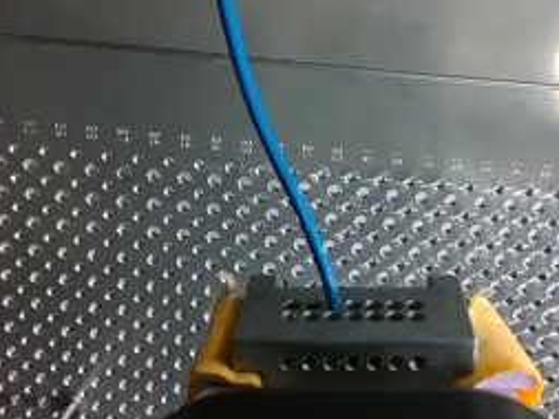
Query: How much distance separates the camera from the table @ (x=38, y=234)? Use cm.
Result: 47.2
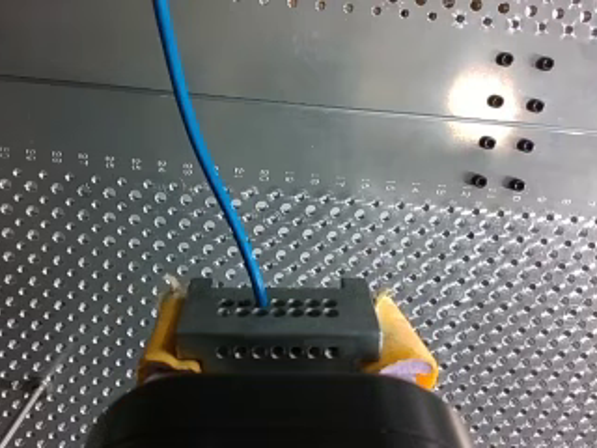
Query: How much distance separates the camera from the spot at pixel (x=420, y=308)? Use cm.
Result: 48.1
